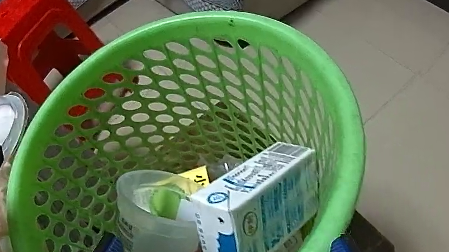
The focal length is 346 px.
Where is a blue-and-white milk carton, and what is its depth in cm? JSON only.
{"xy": [263, 211], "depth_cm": 23.9}
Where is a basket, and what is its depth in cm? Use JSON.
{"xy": [352, 135], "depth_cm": 19.4}
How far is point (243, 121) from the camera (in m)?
0.380
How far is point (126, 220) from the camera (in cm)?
26.0
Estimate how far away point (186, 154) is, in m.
0.415
